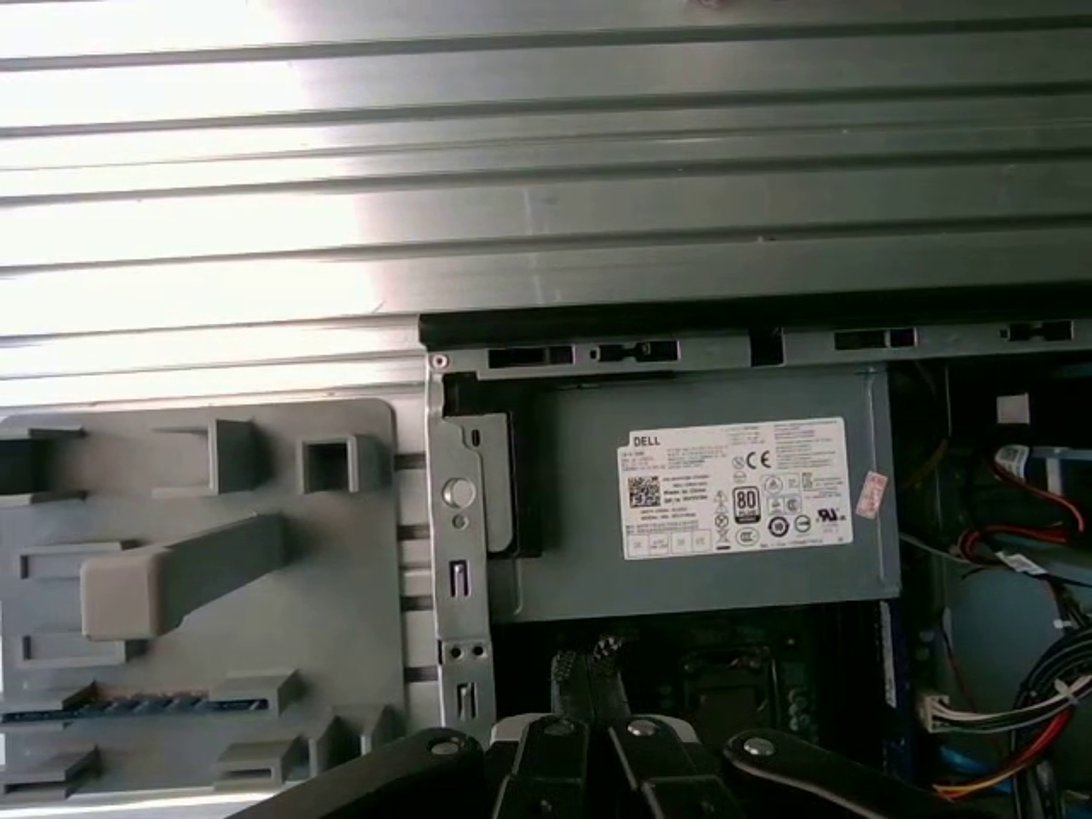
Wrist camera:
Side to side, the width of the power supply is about 8.2 centimetres.
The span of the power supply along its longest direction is 13.6 centimetres.
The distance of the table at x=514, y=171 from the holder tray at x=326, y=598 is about 26.2 centimetres.
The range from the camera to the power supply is 22.5 centimetres.
